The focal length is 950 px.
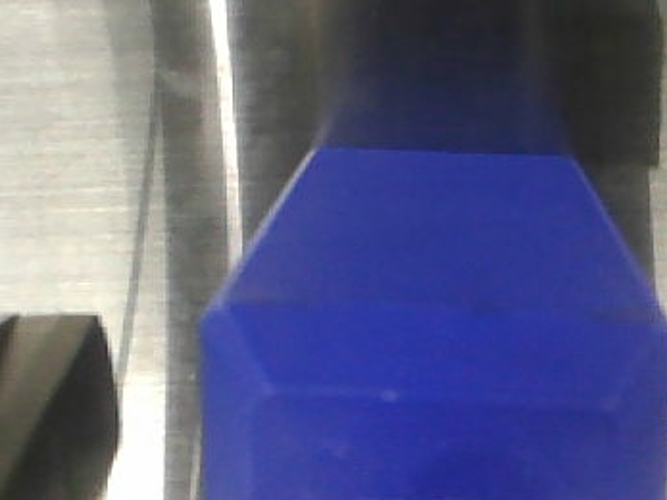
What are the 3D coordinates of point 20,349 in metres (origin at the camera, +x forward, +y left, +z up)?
(0.107, 0.034, -0.011)

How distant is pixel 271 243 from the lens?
110 mm

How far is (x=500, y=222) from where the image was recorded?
118 millimetres

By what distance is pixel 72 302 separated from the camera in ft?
0.55

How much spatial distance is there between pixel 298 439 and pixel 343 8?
0.08m

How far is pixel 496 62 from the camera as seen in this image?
14.7 cm

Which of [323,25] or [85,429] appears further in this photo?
[323,25]

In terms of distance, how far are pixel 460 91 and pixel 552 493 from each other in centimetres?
7.8

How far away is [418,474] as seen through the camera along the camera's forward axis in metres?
0.09

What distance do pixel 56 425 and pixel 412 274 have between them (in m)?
0.04

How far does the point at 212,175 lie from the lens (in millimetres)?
158

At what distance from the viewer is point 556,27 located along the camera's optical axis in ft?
0.47

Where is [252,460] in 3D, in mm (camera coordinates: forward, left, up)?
(89, 7, -19)

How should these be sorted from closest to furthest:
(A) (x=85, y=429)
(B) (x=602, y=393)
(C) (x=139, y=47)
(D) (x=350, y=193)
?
1. (B) (x=602, y=393)
2. (A) (x=85, y=429)
3. (D) (x=350, y=193)
4. (C) (x=139, y=47)

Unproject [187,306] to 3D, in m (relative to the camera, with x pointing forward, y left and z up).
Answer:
(0.166, 0.025, -0.010)

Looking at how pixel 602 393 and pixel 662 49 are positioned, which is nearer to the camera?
pixel 602 393

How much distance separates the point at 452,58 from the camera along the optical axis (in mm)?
147

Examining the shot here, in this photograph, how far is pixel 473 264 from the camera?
10.4 cm

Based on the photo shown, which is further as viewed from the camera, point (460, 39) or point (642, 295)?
point (460, 39)

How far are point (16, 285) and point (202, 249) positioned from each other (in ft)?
0.11

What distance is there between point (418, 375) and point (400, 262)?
1.9 centimetres

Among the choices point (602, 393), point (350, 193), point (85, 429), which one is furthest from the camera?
point (350, 193)

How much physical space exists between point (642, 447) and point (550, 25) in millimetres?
77
